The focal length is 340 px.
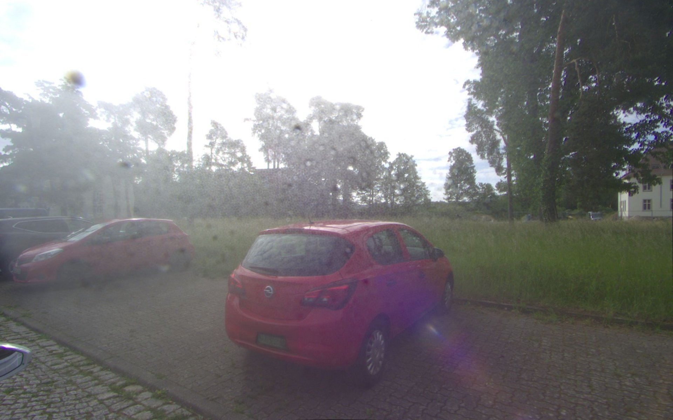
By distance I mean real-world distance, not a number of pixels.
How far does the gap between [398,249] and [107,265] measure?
24.5 feet

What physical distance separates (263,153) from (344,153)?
1335cm

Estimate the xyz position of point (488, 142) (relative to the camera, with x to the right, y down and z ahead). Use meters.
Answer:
(19.63, -9.20, 44.56)

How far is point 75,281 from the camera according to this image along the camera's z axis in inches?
303

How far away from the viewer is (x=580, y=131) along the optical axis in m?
16.2

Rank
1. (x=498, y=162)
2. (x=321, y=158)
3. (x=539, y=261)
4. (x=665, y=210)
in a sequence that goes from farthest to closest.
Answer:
(x=665, y=210), (x=321, y=158), (x=498, y=162), (x=539, y=261)

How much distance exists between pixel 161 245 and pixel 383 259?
768 centimetres

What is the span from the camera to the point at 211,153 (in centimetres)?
7695

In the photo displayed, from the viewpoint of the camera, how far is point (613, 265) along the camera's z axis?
5.77 metres

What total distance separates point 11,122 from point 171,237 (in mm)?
35194

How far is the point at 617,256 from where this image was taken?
5977 millimetres

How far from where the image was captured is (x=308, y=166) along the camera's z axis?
71.0 metres

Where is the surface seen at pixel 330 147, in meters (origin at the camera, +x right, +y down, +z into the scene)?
(-1.23, -11.57, 59.80)

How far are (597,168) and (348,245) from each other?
18.5 m

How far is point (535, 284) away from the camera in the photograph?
5.77m

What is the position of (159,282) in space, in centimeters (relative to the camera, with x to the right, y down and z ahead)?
(-416, 149, 807)

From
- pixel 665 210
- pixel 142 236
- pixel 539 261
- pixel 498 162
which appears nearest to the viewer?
pixel 539 261

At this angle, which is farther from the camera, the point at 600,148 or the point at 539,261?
the point at 600,148

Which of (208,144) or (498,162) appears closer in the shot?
(498,162)

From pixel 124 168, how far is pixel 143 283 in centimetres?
7229

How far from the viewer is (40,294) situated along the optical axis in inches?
275

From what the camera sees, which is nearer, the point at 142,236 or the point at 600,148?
the point at 142,236

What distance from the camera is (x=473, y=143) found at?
1752 inches
